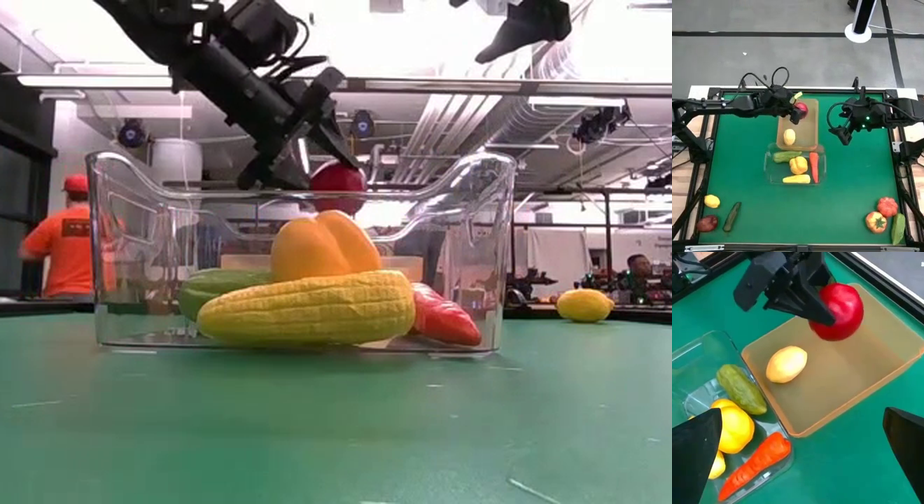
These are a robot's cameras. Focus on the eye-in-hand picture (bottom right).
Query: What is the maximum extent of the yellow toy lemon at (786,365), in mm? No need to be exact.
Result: About 80 mm.
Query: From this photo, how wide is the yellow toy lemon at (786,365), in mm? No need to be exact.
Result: Around 54 mm across.
